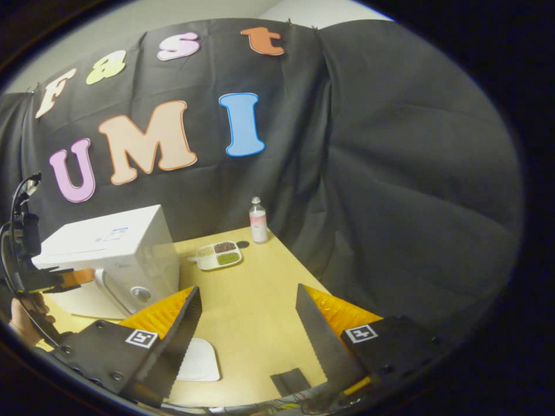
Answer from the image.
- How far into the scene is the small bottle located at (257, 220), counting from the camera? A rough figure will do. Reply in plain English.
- In this image, the depth of the small bottle located at (257, 220) is roughly 67cm.
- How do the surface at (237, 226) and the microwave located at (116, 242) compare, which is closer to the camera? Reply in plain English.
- In this photo, of the surface at (237, 226) and the microwave located at (116, 242), the one closer to the camera is the microwave located at (116, 242).
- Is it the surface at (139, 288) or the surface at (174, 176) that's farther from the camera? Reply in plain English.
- Of the two, the surface at (139, 288) and the surface at (174, 176), the farther is the surface at (174, 176).
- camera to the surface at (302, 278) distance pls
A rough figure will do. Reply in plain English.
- The surface at (302, 278) has a depth from the camera of 50cm.
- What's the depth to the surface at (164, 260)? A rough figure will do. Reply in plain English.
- The camera is separated from the surface at (164, 260) by 39cm.
